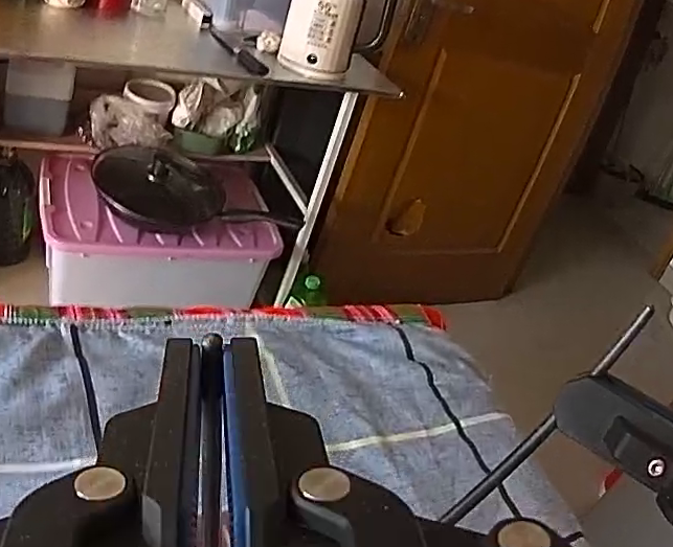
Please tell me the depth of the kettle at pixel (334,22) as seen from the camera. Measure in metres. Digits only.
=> 1.17
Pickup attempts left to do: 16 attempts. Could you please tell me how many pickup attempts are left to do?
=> There are 16 pickup attempts left to do.
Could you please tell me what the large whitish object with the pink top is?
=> It is a plastic storage box.
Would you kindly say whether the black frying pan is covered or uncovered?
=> The frying pan is covered.
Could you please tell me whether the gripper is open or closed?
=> Nearly closed.
